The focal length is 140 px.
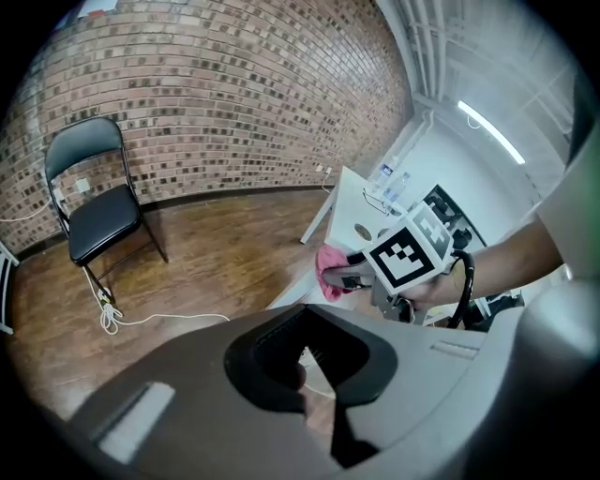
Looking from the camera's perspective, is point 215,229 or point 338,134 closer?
point 215,229

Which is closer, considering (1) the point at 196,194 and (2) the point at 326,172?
(1) the point at 196,194

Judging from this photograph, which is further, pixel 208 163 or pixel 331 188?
pixel 331 188

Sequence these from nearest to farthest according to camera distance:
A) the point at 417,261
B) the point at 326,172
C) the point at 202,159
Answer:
the point at 417,261 → the point at 202,159 → the point at 326,172

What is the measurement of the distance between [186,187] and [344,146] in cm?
204.7

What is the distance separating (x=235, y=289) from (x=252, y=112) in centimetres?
126.5

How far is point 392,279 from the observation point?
141 mm

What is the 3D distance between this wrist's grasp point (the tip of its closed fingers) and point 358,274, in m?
0.116

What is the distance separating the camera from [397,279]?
13.7cm

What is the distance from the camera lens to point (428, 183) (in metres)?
2.502

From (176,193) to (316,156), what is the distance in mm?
1581

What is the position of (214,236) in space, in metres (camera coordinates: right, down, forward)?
(-0.675, 0.018, 0.982)

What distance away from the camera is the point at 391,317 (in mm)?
178

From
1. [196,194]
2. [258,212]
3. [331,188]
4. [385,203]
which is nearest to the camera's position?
[385,203]

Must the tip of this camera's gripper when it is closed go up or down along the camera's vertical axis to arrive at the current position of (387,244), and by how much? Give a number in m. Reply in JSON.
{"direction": "up", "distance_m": 0.043}

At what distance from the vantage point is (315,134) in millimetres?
1386

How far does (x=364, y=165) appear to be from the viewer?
2.756 meters

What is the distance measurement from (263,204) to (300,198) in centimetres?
60.9

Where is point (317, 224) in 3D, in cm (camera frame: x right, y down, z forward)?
(12.4, -8.4, 119.1)

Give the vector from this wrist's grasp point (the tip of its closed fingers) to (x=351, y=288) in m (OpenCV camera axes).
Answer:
(0.071, 0.035, 0.107)

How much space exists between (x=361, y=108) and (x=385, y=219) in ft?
6.076

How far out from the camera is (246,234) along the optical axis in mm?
1133

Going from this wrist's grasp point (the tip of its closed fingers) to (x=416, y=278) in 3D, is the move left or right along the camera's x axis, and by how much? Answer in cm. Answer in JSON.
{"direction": "right", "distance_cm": 11.1}

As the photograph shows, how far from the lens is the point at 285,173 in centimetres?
160.6

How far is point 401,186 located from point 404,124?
3.404 meters

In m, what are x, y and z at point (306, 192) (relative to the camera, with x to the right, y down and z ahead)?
(0.051, -0.631, 2.090)

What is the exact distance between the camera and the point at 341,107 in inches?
49.06
